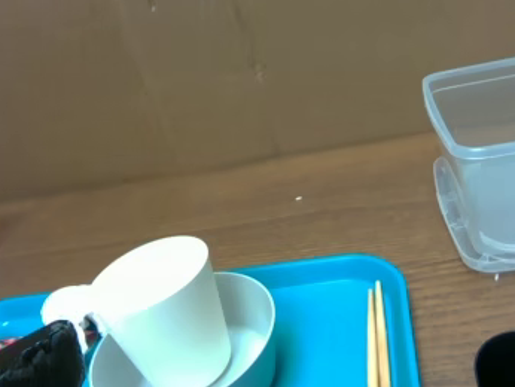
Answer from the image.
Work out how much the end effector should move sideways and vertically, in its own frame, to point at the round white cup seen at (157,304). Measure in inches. The in-plane displacement from the gripper axis to the round white cup seen at (157,304) amounts to 3.4 in to the left and 4.4 in down.
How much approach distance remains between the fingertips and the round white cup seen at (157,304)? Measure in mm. Something like 144 mm.
